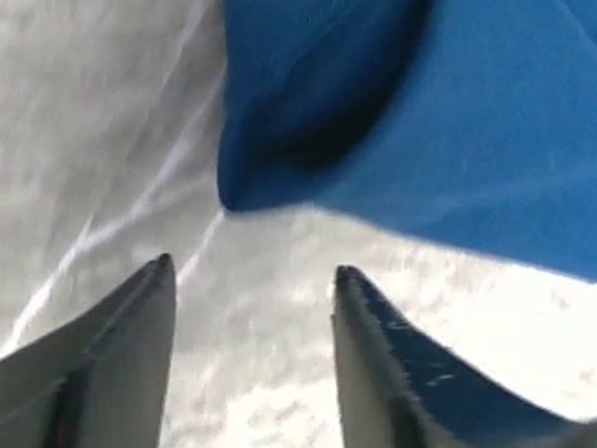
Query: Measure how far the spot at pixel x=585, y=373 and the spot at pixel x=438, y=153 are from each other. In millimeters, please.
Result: roughly 170 mm
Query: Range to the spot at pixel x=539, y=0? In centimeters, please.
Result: roughly 16.6 cm
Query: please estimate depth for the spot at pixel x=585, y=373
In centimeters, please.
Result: roughly 29.7 cm
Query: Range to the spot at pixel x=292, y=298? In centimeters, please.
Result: roughly 20.6 cm
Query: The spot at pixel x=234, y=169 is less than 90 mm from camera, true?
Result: no
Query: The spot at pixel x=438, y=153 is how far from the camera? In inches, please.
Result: roughly 6.7 in
